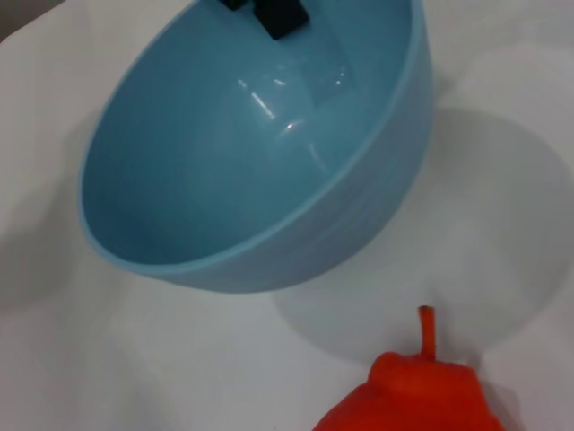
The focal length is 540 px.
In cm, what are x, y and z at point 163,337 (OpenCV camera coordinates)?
(-6.7, 6.2, 28.2)

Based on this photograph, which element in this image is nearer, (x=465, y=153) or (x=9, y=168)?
(x=465, y=153)

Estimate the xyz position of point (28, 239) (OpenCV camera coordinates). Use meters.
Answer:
(-0.177, 0.015, 0.366)

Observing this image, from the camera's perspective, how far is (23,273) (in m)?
0.349

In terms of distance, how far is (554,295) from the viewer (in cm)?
21.9

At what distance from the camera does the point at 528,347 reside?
21.2 centimetres

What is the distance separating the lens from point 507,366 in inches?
8.34

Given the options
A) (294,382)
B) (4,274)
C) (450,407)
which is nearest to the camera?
(450,407)

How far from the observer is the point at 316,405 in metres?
0.232

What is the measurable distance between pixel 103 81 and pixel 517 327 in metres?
0.355

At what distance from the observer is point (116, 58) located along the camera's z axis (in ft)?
1.458

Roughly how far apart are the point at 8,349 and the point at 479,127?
0.290m

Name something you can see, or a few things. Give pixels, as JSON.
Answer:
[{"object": "small stem", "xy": [426, 324]}, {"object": "bowl", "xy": [252, 162]}]

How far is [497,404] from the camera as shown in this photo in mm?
206

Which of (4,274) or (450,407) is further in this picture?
(4,274)

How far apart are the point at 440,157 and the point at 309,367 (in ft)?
0.401

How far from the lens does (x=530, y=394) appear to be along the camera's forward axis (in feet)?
0.668

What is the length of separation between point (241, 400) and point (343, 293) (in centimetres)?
6.7
